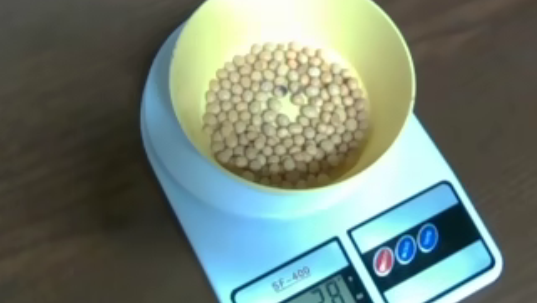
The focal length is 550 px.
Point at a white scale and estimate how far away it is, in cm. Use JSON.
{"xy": [332, 273], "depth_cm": 29.6}
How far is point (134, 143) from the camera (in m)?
0.34
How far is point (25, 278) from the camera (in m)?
0.32
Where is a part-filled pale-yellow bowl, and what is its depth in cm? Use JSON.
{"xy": [285, 5], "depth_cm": 29.4}
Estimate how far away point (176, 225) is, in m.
0.33
